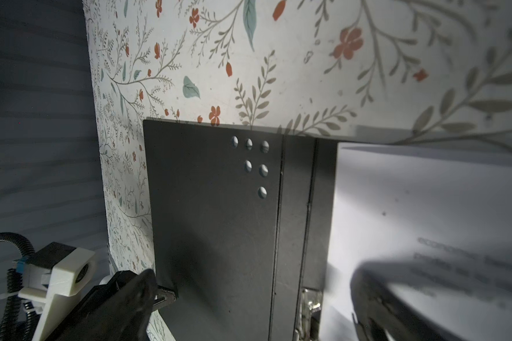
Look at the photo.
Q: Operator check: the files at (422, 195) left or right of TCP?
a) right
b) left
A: a) right
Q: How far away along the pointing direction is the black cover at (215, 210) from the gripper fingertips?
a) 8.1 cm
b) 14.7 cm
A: a) 8.1 cm
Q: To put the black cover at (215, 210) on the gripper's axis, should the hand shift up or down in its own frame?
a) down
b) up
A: a) down
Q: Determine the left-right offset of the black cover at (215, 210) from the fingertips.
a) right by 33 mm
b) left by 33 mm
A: b) left by 33 mm
